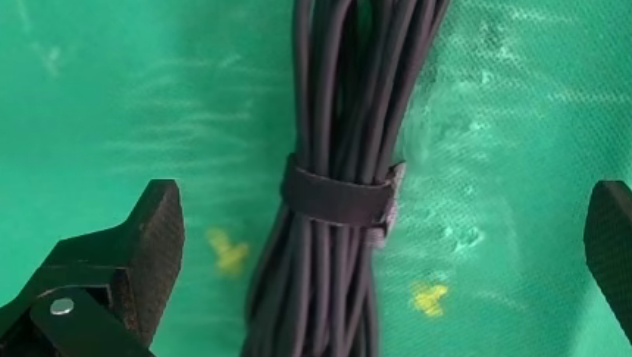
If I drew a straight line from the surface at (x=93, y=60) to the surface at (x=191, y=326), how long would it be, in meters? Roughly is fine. roughly 0.09 m
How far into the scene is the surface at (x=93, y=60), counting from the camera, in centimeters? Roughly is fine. 19 cm or so.
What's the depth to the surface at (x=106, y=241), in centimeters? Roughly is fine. Looks like 13 cm.
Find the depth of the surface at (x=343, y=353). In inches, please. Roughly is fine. Approximately 7 in.
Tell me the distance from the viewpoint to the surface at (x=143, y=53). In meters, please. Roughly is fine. About 0.19 m from the camera.
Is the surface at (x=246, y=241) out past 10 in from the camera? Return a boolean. False
